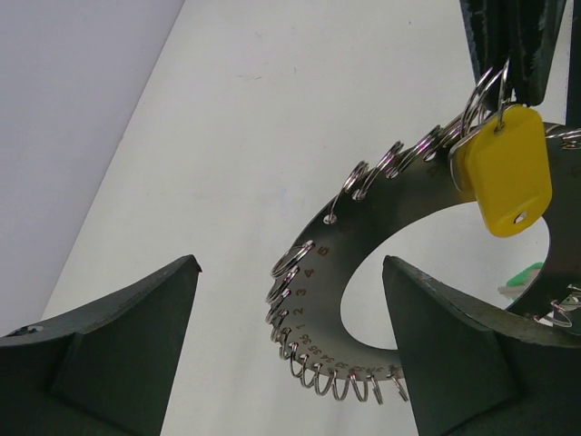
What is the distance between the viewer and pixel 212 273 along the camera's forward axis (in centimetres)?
47.6

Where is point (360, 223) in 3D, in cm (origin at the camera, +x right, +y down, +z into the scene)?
(2.3, 0.0, 12.2)

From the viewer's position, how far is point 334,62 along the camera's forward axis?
52.7 centimetres

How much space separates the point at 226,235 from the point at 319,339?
0.352 metres

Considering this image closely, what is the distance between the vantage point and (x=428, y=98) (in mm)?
435

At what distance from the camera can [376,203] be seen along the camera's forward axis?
11.7cm

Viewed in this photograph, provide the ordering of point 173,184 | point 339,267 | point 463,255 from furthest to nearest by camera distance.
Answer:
point 173,184
point 463,255
point 339,267

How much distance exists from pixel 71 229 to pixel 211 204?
297 mm

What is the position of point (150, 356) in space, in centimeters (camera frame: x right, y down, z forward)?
(-4.2, 3.9, 10.4)

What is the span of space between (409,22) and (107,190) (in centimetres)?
57.0

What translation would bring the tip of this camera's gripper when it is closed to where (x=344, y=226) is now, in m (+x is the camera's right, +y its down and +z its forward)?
(0.019, -0.016, -0.028)

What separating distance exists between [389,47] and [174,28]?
514mm

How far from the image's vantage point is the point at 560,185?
0.418ft

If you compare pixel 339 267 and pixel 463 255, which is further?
pixel 463 255

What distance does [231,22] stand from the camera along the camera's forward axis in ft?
2.251

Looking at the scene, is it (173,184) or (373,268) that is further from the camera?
(173,184)

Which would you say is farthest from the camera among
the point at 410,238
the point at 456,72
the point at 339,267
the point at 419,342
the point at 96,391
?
the point at 456,72

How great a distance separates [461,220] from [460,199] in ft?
0.899

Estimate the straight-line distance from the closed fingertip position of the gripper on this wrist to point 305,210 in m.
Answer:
0.304

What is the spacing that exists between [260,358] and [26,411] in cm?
36.3

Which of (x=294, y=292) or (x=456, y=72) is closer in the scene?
(x=294, y=292)

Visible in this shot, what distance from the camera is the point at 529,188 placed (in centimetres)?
10.6

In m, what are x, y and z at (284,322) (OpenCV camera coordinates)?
(-0.003, 0.041, 0.146)

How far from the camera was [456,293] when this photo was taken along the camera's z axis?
0.335ft

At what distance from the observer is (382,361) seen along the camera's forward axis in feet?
0.569

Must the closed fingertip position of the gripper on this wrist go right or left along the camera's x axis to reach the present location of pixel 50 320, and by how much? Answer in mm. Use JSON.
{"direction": "left", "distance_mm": 54}

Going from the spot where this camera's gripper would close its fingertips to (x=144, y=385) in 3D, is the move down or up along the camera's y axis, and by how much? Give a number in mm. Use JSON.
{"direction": "down", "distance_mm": 29}
